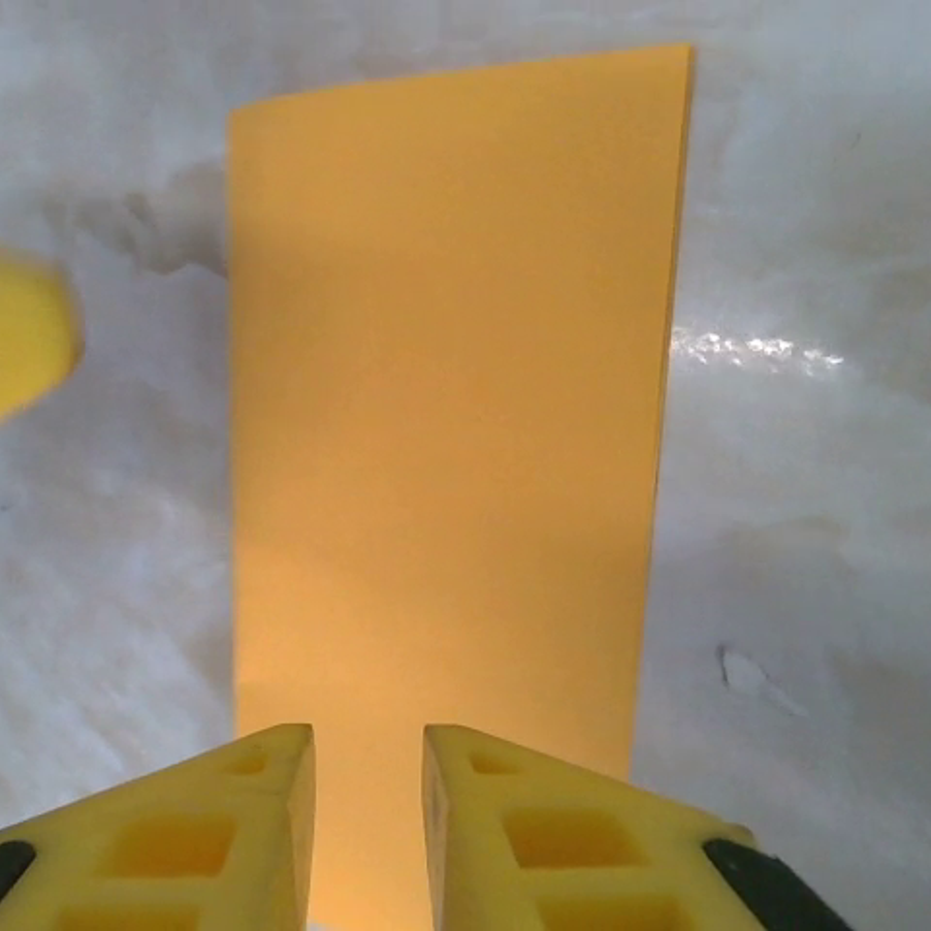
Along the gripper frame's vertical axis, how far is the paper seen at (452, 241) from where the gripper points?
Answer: up: 4.8 cm
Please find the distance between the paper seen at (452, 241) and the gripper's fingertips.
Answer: roughly 10.1 cm
